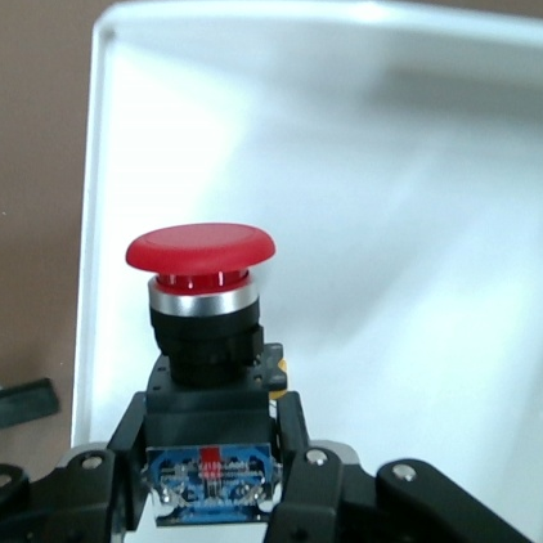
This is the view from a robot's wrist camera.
Judging from the image, the red button is about 1.5 in long.
The red button appears at a camera distance of 5.1 in.
